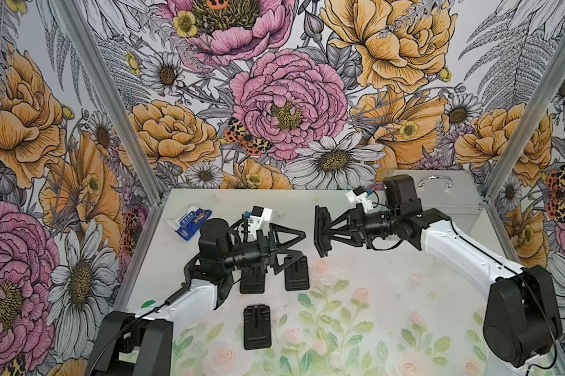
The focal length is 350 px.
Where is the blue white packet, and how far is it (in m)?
(189, 226), 1.123 m
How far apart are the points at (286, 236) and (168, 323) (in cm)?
65.8
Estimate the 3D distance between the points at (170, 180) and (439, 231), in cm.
96.3
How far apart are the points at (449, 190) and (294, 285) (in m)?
0.534
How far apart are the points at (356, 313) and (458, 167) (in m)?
0.639
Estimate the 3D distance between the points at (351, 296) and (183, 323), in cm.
53.8
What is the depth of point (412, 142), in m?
1.119
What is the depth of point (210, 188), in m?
1.278
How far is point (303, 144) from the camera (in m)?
1.122
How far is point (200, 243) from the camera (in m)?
0.668
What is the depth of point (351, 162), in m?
1.180
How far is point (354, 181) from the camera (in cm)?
124.5
